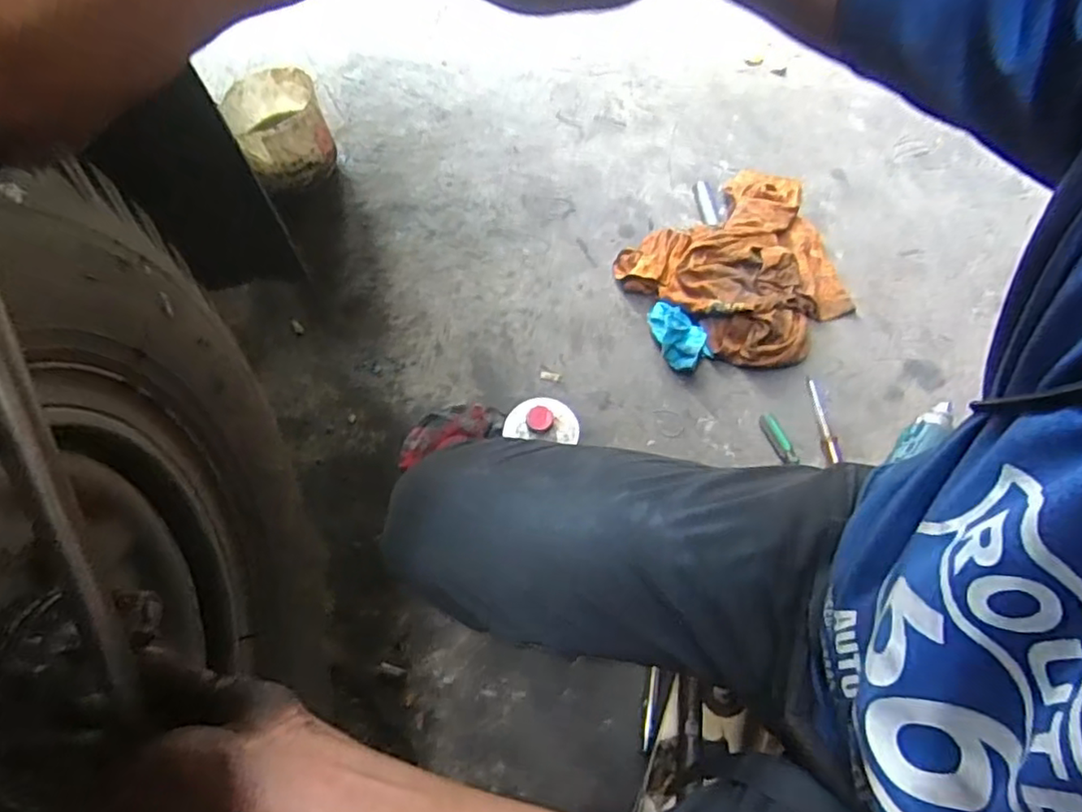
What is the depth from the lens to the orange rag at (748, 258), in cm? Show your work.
Opposite edges: (626, 292), (795, 179)
True size across the line of sight ≈ 32.4 cm
Size in the image = sqrt((795 - 626)^2 + (292 - 179)^2) = 203 px
Focal length ≈ 650 px
Distance = focal length * true size / size in the image = 650 * 32.4 / 203 = 103.7 cm
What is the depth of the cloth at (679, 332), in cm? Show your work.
Opposite edges: (656, 301), (695, 369)
True size across the line of sight ≈ 11.9 cm
Size in the image = sqrt((695 - 656)^2 + (369 - 301)^2) = 78 px
Distance = focal length * true size / size in the image = 650 * 11.9 / 78 = 99.2 cm
